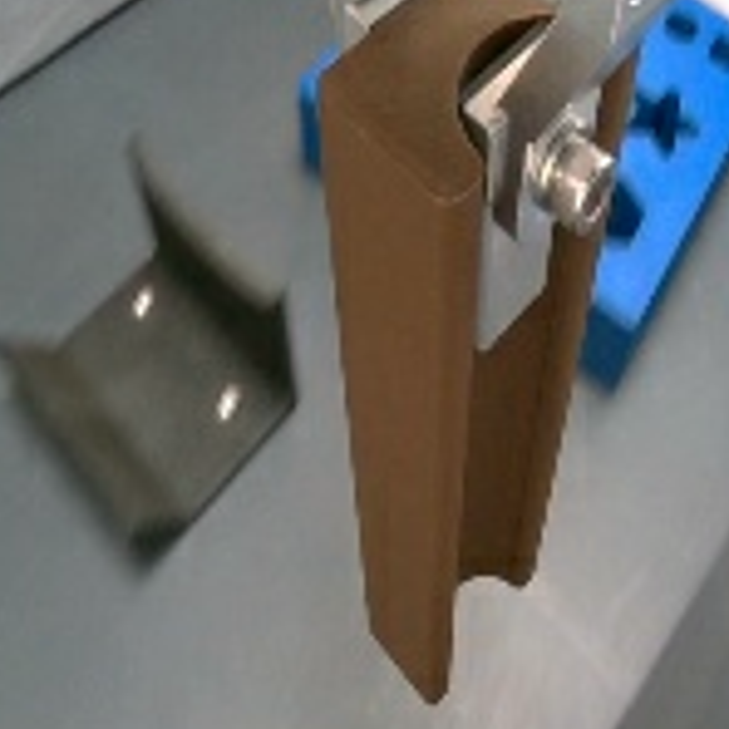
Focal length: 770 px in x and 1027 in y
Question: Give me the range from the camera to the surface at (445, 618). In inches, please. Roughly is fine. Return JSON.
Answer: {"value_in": 8}

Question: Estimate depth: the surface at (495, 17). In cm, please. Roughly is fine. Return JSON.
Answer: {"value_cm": 13}

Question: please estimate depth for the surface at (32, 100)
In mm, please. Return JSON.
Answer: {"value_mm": 546}

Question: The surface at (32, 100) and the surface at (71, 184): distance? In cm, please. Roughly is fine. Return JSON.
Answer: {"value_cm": 7}

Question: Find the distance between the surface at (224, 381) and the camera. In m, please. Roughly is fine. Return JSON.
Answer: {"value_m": 0.43}

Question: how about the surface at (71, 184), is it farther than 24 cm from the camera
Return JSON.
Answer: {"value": true}

